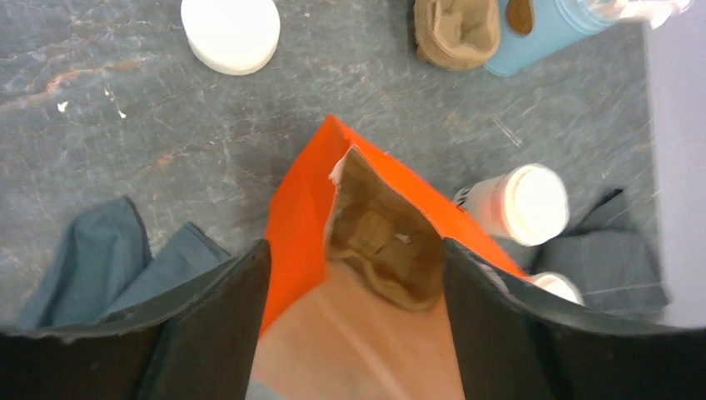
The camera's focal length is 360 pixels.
Which way is the brown pulp cup carrier seen at (x=457, y=24), left or right of the gripper jaws?
Answer: right
How much do the fingers need to go left or right to get in line with the blue container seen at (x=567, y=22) in cm? Round it.
Answer: right by 25 centimeters
In the approach direction, what's the distance between the fingertips and the blue container in cm? Round it.
Answer: 34 centimeters
In gripper-forward terms, how far away is the brown pulp cup carrier seen at (x=457, y=24) from the tips in cm? Round it.
Answer: 40 centimeters
